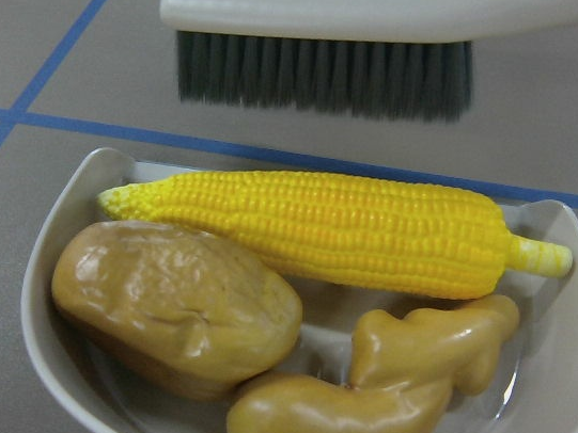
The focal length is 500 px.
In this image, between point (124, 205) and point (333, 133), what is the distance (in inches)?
5.49

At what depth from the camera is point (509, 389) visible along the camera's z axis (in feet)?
0.684

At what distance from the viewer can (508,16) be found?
171 mm

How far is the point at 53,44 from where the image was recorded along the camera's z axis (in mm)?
348

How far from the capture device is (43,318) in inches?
7.03

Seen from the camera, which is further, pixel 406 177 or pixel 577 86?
pixel 577 86

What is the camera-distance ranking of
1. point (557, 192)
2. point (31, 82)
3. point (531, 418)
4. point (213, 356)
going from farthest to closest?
1. point (31, 82)
2. point (557, 192)
3. point (531, 418)
4. point (213, 356)

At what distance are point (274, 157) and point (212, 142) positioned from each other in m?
0.038

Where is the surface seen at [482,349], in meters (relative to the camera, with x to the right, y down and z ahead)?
(0.075, 0.052, 0.190)

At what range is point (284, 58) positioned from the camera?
8.05 inches

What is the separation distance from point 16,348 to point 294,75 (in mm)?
168

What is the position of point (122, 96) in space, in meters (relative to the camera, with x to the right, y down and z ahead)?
(-0.105, -0.076, 0.318)

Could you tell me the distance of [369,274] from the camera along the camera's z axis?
0.201m

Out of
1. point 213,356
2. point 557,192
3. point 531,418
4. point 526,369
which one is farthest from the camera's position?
point 557,192

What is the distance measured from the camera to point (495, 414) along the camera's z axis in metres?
0.203

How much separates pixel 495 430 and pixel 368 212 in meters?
0.103

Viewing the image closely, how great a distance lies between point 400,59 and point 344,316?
4.47 inches

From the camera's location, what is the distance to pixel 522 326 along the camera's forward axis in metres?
0.225

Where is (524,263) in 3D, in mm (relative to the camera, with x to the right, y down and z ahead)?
(99, 20, 206)

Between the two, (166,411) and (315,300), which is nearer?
(166,411)

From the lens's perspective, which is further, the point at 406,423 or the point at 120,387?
the point at 120,387

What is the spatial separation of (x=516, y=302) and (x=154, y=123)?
0.736ft

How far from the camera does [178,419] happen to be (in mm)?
198
